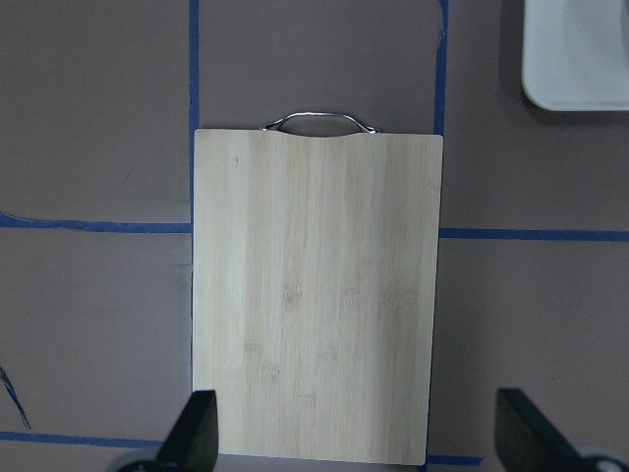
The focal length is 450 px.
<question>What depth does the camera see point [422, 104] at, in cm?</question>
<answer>44.0 cm</answer>
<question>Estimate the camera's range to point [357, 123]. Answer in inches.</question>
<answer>17.5 in</answer>
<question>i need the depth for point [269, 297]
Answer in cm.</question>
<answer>45.9 cm</answer>
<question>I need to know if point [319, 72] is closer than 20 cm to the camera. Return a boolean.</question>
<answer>False</answer>
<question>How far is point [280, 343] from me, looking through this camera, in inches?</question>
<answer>18.2 in</answer>
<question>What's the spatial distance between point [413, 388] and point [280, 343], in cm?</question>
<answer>14.2 cm</answer>
